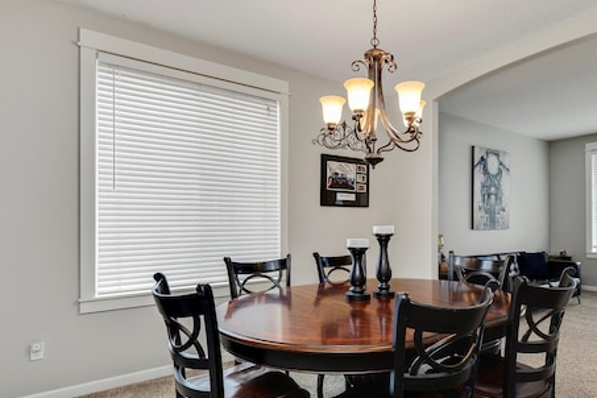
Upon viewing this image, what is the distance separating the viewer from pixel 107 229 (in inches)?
112

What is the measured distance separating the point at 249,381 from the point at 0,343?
1.78 m

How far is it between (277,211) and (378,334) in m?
2.29

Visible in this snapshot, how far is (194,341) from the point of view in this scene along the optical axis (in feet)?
5.24

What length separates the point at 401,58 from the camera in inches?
136

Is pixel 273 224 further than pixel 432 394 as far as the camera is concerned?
Yes

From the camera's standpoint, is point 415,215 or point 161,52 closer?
point 161,52

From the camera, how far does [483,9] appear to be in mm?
2634

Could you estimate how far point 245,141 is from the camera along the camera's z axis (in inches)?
137

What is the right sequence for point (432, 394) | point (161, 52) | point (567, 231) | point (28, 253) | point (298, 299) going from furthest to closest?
point (567, 231), point (161, 52), point (28, 253), point (298, 299), point (432, 394)

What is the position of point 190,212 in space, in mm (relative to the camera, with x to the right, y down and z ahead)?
(-864, 122, 3184)

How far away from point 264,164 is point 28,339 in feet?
7.02

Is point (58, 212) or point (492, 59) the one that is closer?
point (58, 212)

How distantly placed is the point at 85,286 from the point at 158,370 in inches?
33.6

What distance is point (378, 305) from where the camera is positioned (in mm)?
1891

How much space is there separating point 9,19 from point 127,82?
710 millimetres

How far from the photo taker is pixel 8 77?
262 cm

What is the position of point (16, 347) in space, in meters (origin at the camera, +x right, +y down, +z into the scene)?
(-1.78, 0.95, 2.52)

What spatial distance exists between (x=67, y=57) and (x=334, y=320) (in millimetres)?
2545

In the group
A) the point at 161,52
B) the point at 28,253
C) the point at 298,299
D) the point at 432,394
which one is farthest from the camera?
the point at 161,52

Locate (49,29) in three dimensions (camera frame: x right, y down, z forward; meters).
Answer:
(-1.63, -1.11, 2.75)

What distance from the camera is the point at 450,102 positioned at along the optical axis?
4.71m

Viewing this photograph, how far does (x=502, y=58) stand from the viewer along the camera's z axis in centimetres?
321
